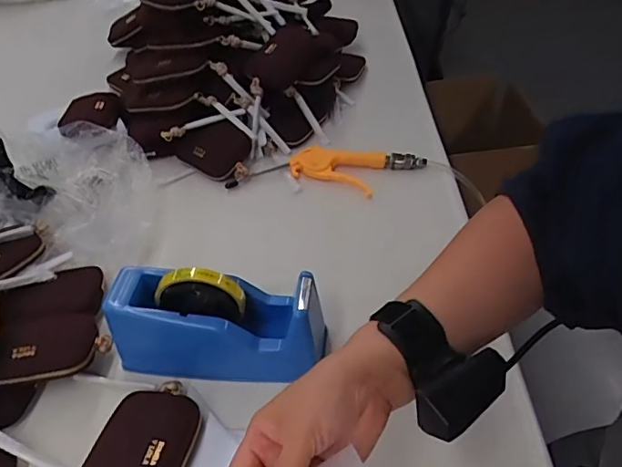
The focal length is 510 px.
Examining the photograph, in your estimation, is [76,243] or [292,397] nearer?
[292,397]

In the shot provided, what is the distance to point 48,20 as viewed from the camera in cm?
139.4

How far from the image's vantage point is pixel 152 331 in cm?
48.2

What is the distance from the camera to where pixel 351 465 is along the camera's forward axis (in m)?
0.325

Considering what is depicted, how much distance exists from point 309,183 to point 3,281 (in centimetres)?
39.5

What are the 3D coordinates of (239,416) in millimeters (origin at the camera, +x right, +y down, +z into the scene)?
(-70, 179, 499)

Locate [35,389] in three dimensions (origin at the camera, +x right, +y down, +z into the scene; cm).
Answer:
(-27.0, 15.3, 49.9)

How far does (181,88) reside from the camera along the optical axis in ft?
2.550

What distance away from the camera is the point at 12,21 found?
4.756ft

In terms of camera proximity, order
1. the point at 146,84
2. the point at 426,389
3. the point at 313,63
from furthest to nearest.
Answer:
the point at 313,63, the point at 146,84, the point at 426,389

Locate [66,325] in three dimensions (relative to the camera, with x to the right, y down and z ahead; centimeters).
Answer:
(-25.2, 9.4, 52.4)

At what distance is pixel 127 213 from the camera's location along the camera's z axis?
657 millimetres

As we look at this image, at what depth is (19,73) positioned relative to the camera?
1.508 meters

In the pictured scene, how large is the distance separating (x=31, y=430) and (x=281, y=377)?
237mm

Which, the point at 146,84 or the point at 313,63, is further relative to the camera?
the point at 313,63

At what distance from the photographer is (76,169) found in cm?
76.2

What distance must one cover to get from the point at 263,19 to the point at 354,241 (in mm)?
410

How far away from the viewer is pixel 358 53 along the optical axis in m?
1.022

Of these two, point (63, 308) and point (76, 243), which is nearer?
point (63, 308)

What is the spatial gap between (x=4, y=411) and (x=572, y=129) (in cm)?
54.8

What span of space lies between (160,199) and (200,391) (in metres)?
0.311

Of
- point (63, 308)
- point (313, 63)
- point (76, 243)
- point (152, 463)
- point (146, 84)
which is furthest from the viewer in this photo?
point (313, 63)

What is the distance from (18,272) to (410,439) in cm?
46.2
